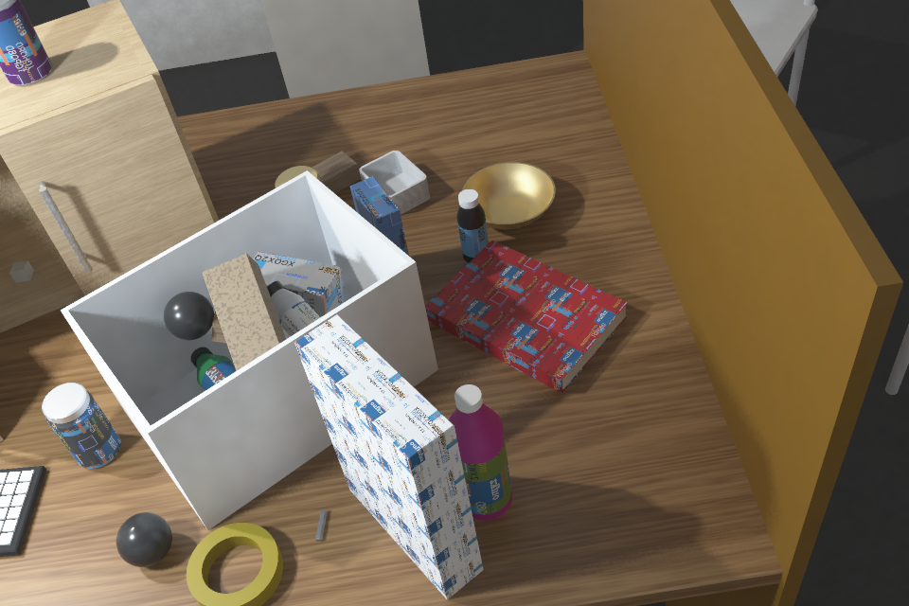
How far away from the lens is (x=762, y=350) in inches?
40.42

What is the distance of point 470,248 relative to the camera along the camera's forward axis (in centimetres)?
145.8

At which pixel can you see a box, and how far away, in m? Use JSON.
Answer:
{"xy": [394, 453], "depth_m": 0.918}

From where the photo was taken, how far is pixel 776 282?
3.099 feet

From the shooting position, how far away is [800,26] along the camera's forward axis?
2500mm

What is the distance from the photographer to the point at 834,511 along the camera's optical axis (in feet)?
6.722

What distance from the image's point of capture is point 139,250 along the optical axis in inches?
59.38

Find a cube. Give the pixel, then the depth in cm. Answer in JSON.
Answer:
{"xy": [22, 271], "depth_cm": 153.5}

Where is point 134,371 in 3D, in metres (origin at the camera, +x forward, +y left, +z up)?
(1.326, 0.452, -0.097)

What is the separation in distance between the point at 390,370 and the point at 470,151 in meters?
0.793

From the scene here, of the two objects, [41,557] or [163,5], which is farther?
[163,5]

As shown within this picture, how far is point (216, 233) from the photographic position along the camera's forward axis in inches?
50.60

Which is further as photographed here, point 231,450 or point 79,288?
point 79,288

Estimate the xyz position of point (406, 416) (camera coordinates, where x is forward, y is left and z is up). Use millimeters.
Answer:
(922, 47, -111)

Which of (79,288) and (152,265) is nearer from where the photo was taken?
(152,265)

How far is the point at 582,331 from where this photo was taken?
132.3 centimetres

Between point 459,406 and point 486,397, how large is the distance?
0.271 m

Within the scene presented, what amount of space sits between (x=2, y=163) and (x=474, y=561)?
1078 millimetres

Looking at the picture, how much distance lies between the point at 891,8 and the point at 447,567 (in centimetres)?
304.2
